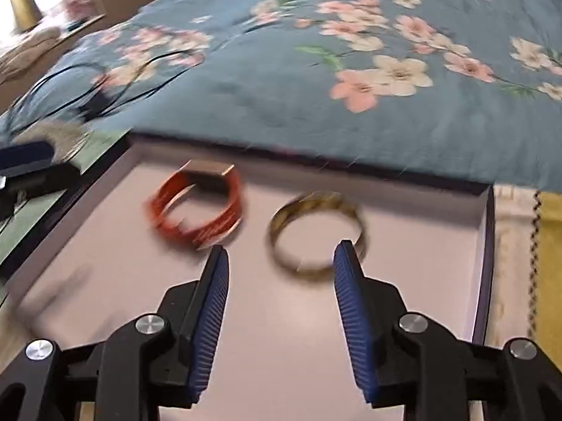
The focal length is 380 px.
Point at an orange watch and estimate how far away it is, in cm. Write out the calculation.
Position in the image: (210, 177)
Edge pixels: (161, 236), (237, 174)
Size in the image = √((237 - 161)² + (236 - 174)²) = 98 px
Actual size ≈ 6.8 cm
Distance = focal length × actual size / size in the image = 380 × 6.8 / 98 = 26.4 cm
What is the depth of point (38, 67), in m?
1.829
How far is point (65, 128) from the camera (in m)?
0.423
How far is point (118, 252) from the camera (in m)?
0.251
